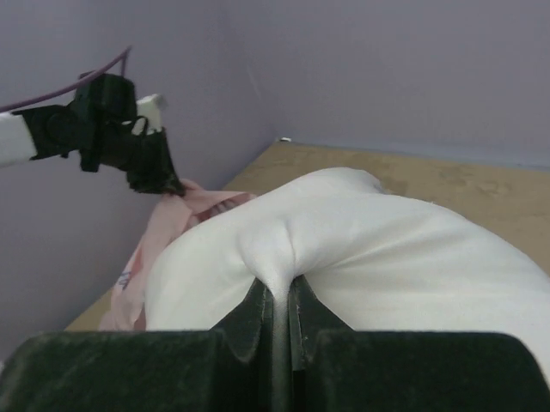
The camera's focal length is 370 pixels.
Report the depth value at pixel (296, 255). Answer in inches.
5.9
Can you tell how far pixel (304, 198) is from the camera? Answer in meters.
0.189
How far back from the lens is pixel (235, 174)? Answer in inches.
39.3
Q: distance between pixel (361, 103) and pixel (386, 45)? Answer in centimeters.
14.4
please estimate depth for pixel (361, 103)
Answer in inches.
31.4
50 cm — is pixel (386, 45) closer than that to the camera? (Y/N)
N
